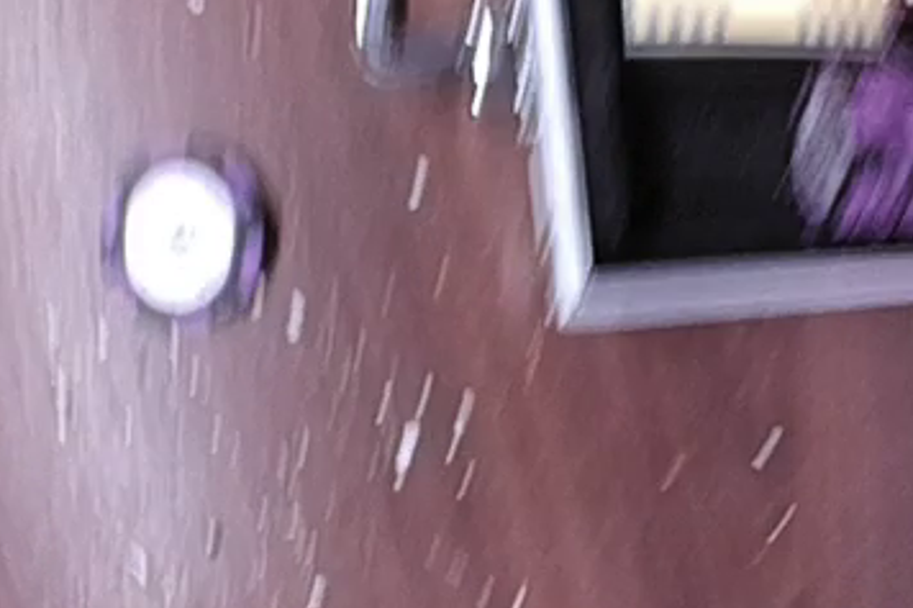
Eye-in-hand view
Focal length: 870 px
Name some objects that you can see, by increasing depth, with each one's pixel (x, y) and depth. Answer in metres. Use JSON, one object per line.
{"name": "small round white button", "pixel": [180, 219], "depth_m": 0.187}
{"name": "purple round container", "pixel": [185, 234], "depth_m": 0.187}

